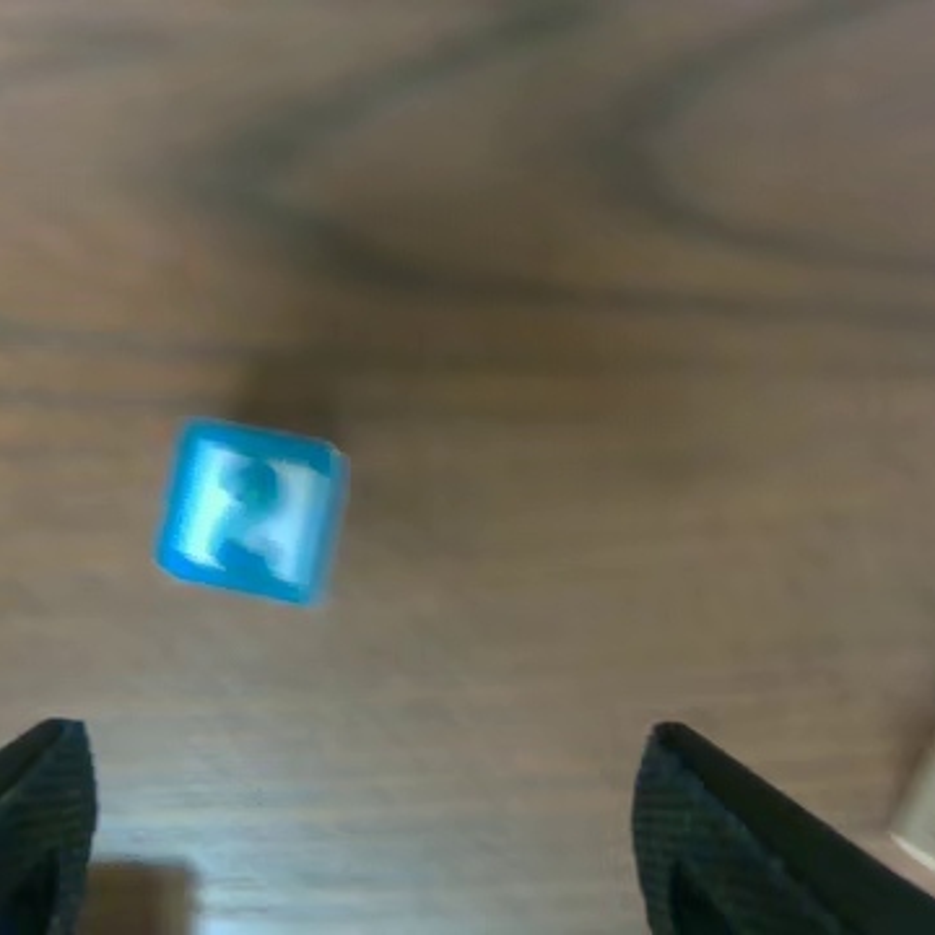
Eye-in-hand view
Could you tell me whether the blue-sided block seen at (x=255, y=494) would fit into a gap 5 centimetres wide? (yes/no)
Yes
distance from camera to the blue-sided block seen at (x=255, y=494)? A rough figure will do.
~16 centimetres
